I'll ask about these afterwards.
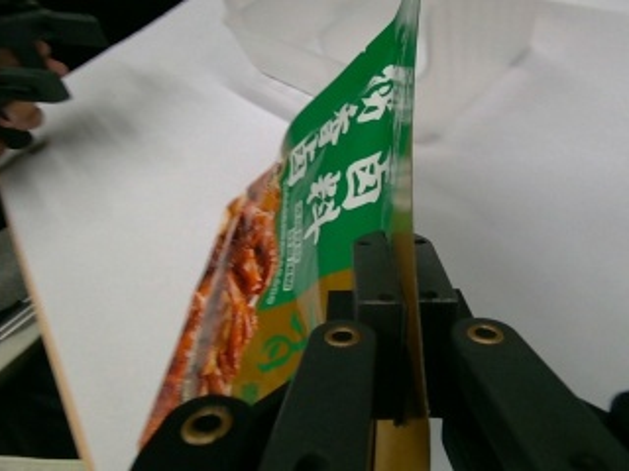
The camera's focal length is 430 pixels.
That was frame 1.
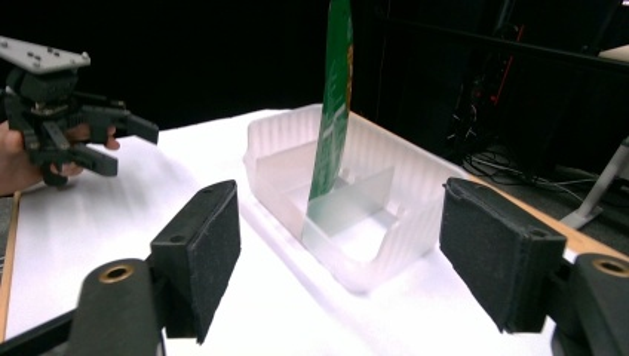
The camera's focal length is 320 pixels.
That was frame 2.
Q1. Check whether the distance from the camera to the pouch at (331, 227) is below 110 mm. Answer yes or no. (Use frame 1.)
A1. no

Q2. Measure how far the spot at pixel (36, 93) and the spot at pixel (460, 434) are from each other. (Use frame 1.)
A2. It comes to 374 mm.

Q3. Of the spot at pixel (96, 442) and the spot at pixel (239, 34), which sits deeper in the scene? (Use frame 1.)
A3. The spot at pixel (239, 34) is farther.

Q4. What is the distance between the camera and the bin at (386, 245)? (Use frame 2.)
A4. 257 mm.

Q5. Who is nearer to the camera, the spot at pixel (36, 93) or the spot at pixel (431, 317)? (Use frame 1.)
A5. The spot at pixel (431, 317) is nearer.

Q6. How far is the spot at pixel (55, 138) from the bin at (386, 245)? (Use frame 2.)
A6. Close to 327 mm.

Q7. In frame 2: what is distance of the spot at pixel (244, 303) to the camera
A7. I'd estimate 290 mm.

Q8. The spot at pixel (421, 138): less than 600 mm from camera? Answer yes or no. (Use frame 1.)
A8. yes

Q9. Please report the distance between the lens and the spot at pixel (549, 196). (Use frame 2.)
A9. The spot at pixel (549, 196) sits about 1674 mm away.

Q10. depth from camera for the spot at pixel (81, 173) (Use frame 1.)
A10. About 397 mm.

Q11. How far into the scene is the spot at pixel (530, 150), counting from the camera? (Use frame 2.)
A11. Roughly 1713 mm.

